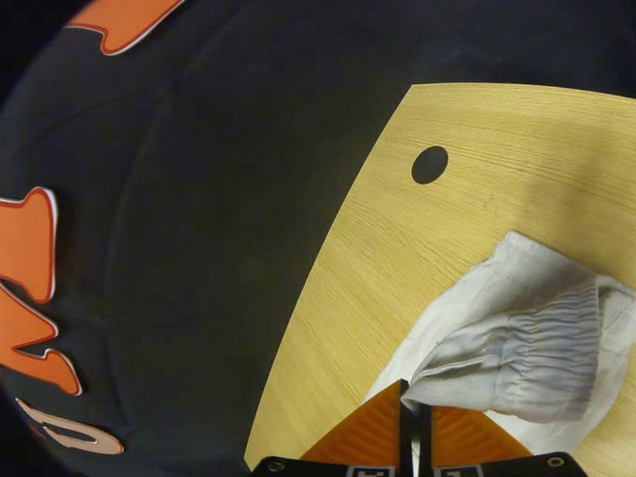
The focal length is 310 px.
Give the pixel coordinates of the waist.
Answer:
[539, 355]

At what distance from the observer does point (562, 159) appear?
187mm

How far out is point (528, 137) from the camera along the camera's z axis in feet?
0.729

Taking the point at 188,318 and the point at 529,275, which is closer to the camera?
the point at 529,275

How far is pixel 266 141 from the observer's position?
0.339 m

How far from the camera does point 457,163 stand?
29.5cm

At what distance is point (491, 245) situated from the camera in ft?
0.760

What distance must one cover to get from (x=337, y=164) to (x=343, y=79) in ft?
0.453

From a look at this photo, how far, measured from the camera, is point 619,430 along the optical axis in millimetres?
83

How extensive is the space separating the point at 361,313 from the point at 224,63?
1.200 feet

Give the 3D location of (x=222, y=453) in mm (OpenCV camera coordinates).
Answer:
(-298, 583, 556)

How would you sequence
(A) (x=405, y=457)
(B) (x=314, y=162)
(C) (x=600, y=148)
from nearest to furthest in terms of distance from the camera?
(A) (x=405, y=457) → (C) (x=600, y=148) → (B) (x=314, y=162)

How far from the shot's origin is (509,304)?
19.2 cm

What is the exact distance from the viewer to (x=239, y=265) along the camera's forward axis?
15.81 inches

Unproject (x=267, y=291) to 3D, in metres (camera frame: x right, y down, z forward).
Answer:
(-0.080, 0.088, 0.453)

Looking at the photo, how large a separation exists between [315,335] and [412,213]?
0.252m

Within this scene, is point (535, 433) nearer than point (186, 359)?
Yes

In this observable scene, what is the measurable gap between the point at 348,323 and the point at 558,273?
0.887ft
